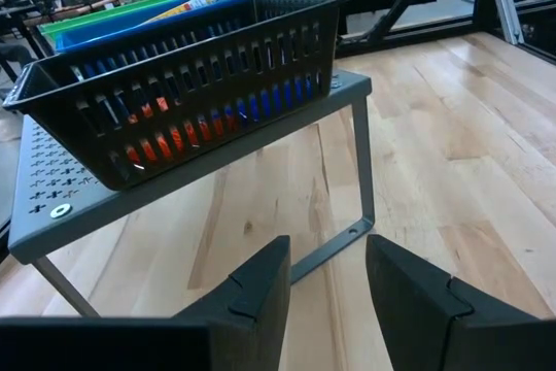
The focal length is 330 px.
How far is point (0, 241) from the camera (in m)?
0.38
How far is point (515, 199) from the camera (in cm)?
28.8
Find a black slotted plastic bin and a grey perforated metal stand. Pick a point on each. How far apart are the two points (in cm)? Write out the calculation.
Black slotted plastic bin: pixel (142, 99), depth ≈ 14.0 cm
Grey perforated metal stand: pixel (64, 206), depth ≈ 15.8 cm
Offset in the image plane ≈ 6.5 cm
Depth offset = 15.8 − 14.0 = 1.8 cm
Straight-line distance = √(offset in the image plane² + depth offset²) = √(6.5² + 1.8²) = 6.7 cm
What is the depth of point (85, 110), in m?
0.13
